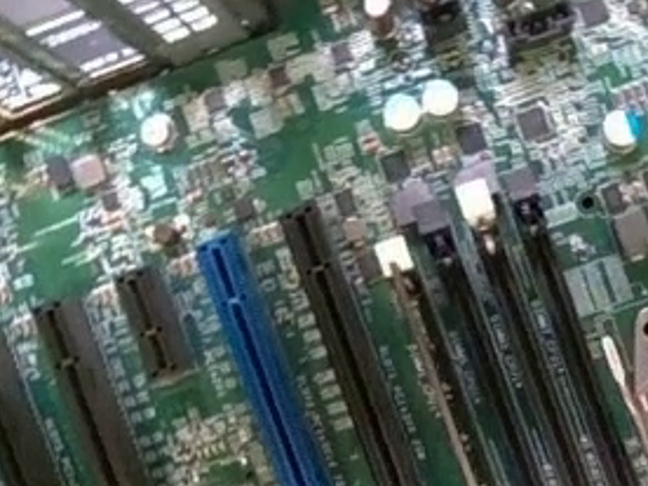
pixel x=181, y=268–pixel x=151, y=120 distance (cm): 3.5
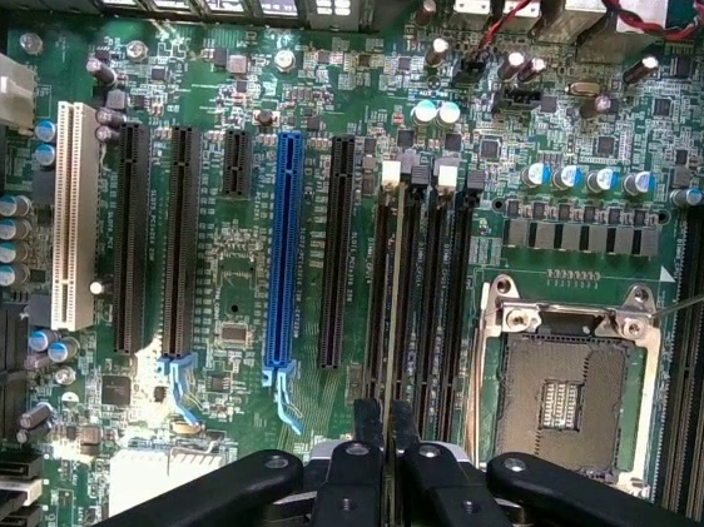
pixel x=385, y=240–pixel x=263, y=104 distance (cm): 7.2
